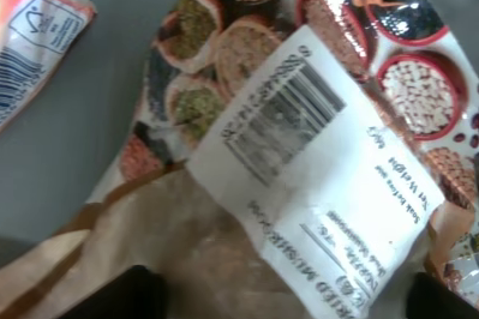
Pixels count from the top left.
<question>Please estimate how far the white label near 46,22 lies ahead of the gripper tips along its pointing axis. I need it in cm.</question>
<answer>About 2.5 cm.</answer>
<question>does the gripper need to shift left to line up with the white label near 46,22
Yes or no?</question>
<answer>yes</answer>
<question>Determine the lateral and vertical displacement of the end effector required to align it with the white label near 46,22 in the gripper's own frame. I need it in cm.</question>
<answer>You'd move 5.5 cm to the left and 5.9 cm up.</answer>
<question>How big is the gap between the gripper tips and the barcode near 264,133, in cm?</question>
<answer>Around 4.0 cm, I'd say.</answer>
